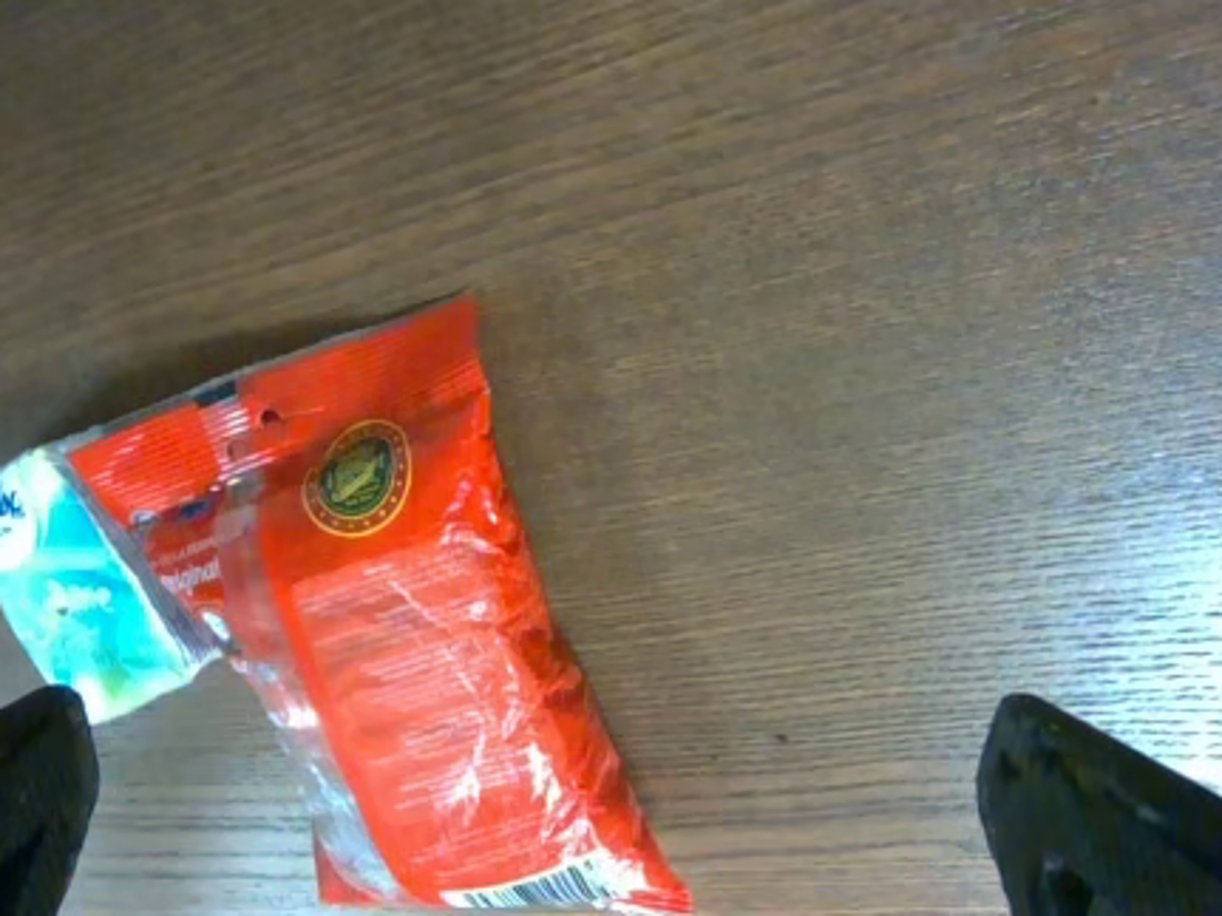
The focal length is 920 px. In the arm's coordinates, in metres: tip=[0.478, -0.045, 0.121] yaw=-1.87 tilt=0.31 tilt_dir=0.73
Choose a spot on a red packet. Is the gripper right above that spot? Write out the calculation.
Red packet: pixel (389, 648)
Where the gripper would land: (684, 410)
Offset right in the image ≈ -0.061 m
Offset up in the image ≈ -0.051 m
Image right, in the arm's axes = (cos(yaw), sin(yaw)) = (cos(-1.87), sin(-1.87)) = (-0.295, -0.956)
Image up, in the arm's axes = (-sin(yaw), cos(yaw)) = (0.956, -0.295)
Move = offset right × image right + offset up × image up = -0.061 × (-0.295, -0.956) + (-0.051) × (0.956, -0.295) = (-0.031, 0.073) m
Target = tip + move = (0.478, -0.045) + (-0.031, 0.073) = (0.447, 0.028) m
Distance to move = √((-0.031)² + 0.073²) = 0.079 m
Lined up (within 0.02 m)? 0.079 ≥ 0.02, so no
